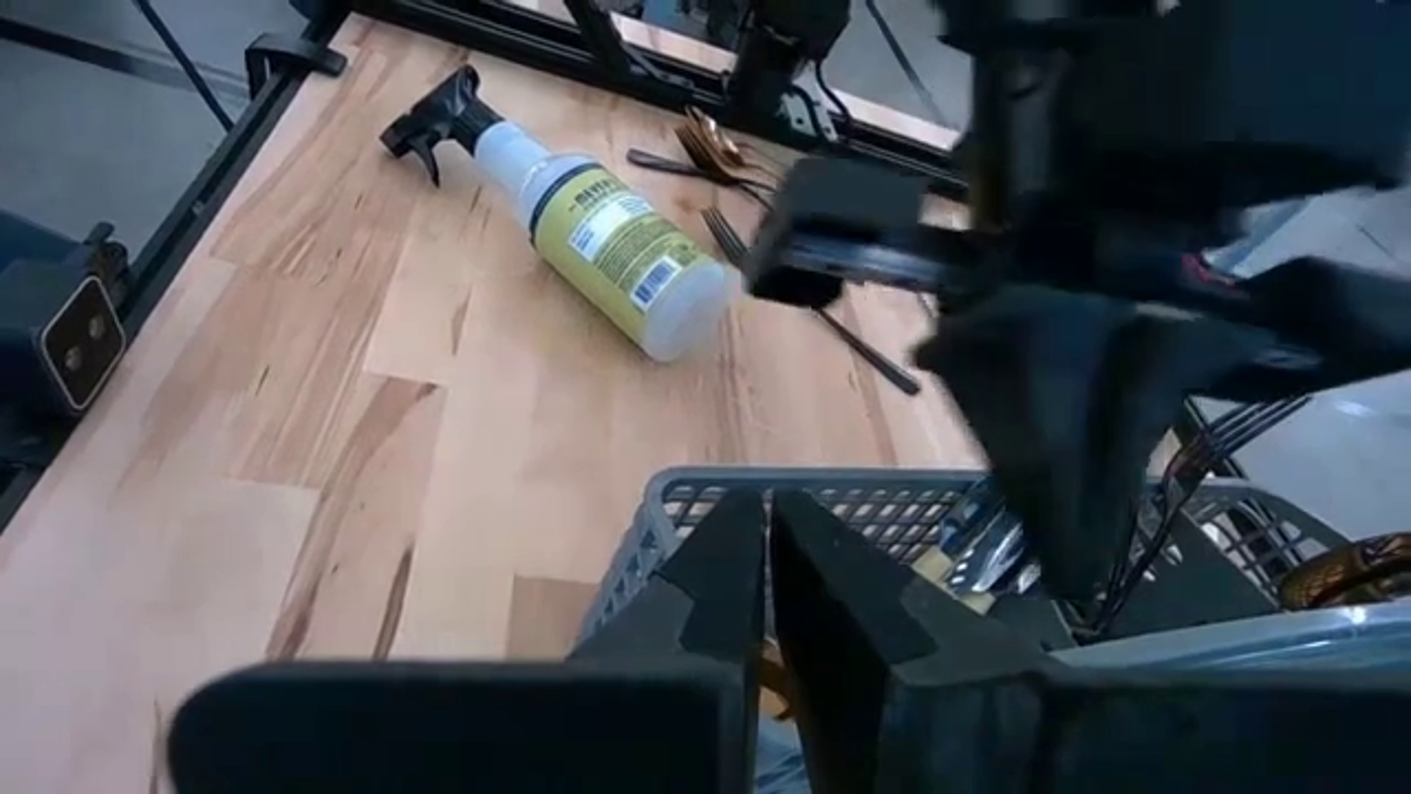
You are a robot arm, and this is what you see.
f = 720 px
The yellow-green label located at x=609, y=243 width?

0.063 meters

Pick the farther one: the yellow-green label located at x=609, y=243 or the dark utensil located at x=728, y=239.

The dark utensil, I'd say.

